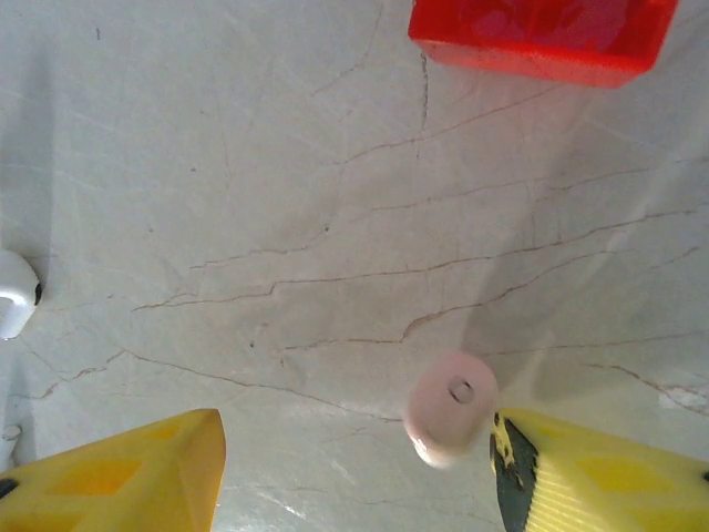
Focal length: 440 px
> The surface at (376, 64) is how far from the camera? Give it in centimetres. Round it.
9 centimetres
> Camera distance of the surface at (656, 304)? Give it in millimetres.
80 millimetres
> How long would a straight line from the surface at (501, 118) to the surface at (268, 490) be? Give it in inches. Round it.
5 inches
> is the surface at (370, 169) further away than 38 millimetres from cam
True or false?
true
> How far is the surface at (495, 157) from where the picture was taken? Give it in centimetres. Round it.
8 centimetres
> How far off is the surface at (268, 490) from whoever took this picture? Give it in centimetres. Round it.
13 centimetres
